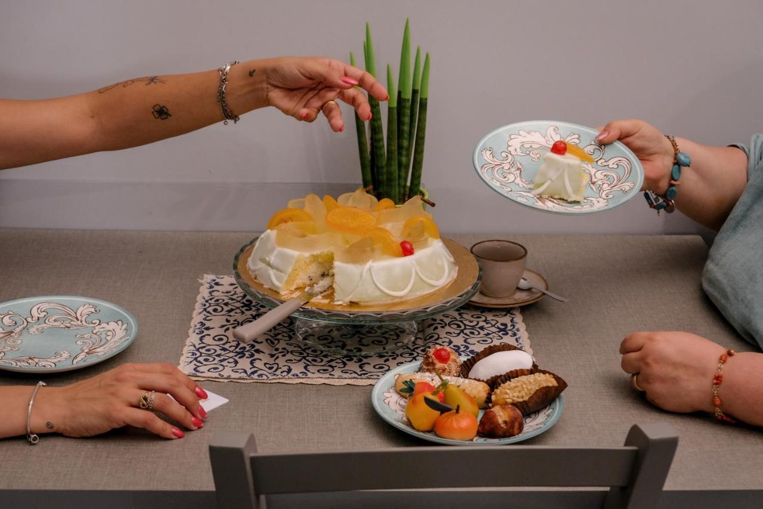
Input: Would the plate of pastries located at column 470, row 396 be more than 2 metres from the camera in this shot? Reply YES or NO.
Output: NO
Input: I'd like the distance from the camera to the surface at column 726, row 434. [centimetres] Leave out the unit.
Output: 133.0
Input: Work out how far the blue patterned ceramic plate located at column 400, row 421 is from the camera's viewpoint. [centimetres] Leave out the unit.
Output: 131.5
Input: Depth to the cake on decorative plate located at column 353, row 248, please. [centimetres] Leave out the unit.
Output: 142.7
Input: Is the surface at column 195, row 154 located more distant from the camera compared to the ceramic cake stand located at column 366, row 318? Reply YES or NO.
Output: YES
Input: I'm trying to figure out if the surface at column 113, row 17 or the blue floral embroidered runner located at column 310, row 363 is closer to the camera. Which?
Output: blue floral embroidered runner located at column 310, row 363
